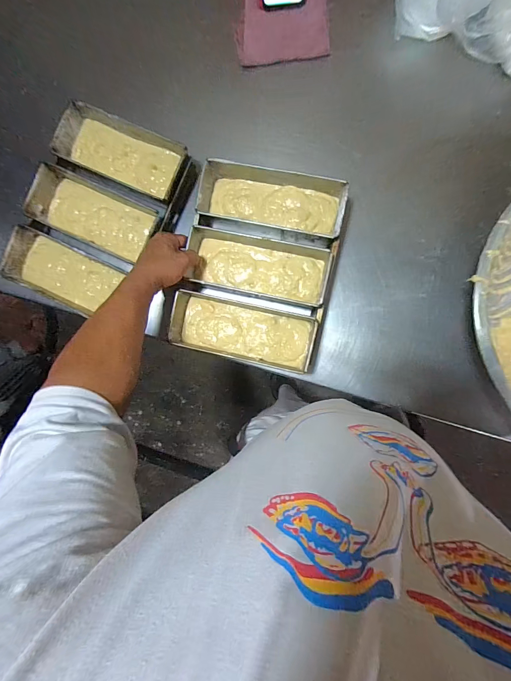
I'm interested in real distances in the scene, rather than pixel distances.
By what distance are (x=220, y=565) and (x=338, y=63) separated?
2.621 ft

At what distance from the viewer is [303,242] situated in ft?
1.823

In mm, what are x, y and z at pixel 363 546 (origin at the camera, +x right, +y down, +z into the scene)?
(70, 134, 199)

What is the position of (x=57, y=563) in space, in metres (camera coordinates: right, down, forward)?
(-0.115, 0.129, 0.178)

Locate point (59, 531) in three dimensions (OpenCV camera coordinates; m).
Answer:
(-0.128, 0.125, 0.201)

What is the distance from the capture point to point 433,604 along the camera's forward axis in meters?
0.172

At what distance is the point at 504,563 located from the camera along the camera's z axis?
200mm

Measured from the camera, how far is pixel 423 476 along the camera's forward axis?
0.287 meters

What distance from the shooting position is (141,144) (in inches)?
22.19

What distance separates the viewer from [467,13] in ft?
1.630

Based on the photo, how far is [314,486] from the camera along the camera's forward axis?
24.9 cm

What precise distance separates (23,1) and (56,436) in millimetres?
702

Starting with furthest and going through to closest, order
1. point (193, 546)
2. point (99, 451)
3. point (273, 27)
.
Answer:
point (273, 27), point (99, 451), point (193, 546)

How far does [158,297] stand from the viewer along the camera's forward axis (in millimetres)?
624

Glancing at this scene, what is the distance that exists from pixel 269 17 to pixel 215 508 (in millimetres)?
782

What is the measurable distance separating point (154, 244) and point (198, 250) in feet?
0.363

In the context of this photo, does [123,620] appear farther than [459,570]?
No

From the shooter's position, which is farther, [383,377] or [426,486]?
[383,377]

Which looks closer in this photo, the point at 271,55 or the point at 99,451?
the point at 99,451

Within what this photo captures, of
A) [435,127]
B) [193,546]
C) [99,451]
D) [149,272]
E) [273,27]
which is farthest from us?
[435,127]

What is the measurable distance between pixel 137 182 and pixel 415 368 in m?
0.620

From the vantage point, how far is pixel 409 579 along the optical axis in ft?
0.610

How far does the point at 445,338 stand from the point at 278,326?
0.312 metres
